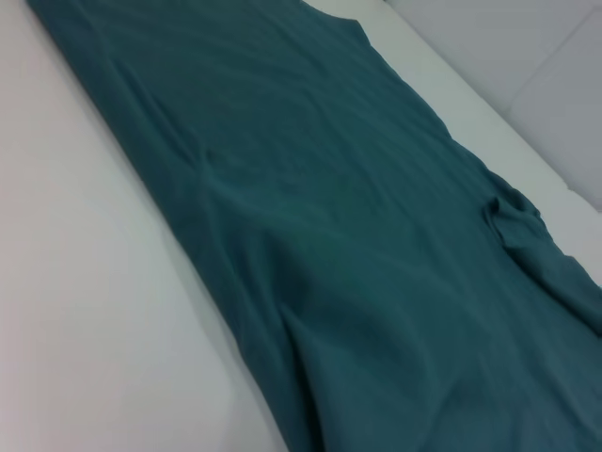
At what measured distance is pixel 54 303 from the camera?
0.737 feet

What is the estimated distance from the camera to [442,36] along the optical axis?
1138 millimetres

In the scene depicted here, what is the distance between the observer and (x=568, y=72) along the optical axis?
3.124 ft

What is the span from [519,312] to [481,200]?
0.577 ft

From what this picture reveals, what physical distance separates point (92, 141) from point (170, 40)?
0.17 metres

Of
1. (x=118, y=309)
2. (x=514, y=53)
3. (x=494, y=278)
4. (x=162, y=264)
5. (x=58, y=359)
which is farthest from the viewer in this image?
(x=514, y=53)

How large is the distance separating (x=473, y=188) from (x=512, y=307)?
7.51 inches

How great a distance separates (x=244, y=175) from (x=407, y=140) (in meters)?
0.30

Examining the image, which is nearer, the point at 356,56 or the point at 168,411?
the point at 168,411

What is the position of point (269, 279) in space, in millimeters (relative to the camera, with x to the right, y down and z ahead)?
(-12, 24, 284)

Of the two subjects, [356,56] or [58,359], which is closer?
[58,359]

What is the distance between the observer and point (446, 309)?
1.190ft

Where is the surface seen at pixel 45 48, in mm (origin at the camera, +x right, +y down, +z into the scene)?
(-143, -104, 333)

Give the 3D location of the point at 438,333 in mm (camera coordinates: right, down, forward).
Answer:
(84, 61, 337)

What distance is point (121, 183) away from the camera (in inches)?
11.59

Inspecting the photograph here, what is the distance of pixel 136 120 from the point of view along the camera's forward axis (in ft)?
1.05

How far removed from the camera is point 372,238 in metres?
0.38

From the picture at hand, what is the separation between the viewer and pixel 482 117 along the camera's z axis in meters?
0.93

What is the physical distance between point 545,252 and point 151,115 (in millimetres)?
368

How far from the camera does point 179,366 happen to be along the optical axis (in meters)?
0.24

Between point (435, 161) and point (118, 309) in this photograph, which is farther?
point (435, 161)

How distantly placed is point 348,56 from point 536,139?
1.449 feet

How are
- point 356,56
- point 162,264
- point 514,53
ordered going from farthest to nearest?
point 514,53, point 356,56, point 162,264
